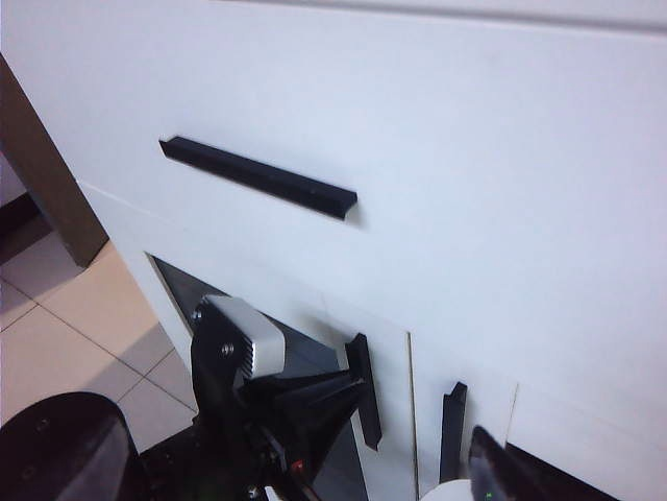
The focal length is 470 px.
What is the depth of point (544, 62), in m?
0.157
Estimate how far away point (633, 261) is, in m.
0.181
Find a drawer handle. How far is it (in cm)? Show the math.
Pixel: (261, 177)
Opposite edges: (253, 188), (261, 162)
Size in the image = sqrt((261 - 253)^2 + (188 - 162)^2) = 27 px
Physical size ≈ 1.6 cm
Distance from the camera = focal length * physical size / size in the image = 470 * 1.6 / 27 = 27.9 cm
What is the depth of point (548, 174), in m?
0.180
